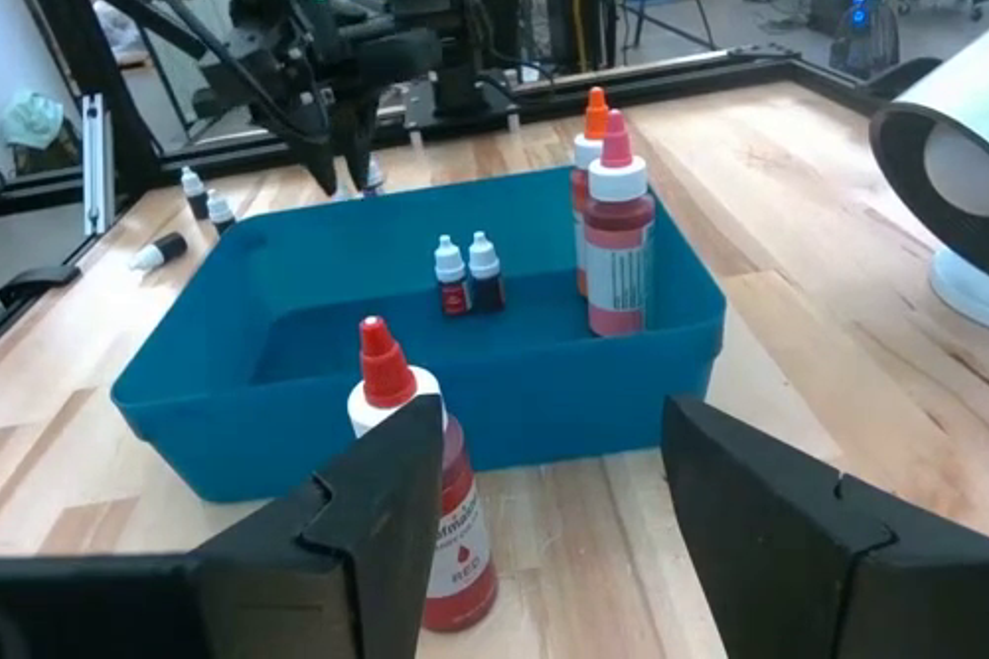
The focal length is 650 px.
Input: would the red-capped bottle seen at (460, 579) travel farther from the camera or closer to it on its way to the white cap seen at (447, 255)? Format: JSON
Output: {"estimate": "farther"}
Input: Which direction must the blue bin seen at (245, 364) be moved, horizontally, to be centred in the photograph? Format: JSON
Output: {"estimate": "right"}
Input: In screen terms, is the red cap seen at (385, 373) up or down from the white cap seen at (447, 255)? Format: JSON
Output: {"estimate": "down"}
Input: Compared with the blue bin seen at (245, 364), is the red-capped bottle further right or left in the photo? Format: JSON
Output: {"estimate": "right"}
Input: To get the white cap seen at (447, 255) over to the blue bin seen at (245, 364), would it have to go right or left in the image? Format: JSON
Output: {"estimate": "left"}
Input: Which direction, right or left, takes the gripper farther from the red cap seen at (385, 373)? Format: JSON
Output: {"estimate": "right"}
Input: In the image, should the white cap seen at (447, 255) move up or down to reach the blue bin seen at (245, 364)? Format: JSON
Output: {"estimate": "down"}
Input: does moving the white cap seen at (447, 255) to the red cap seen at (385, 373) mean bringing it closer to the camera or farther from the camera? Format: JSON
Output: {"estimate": "closer"}
